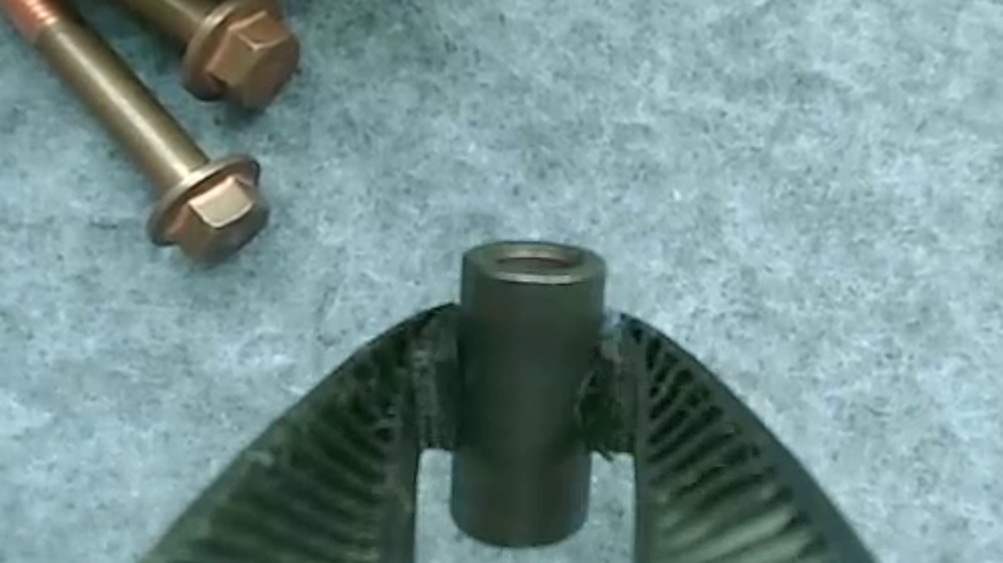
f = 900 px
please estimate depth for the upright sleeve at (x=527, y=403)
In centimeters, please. About 11.0 cm
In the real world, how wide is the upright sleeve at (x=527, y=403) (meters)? About 0.015 m
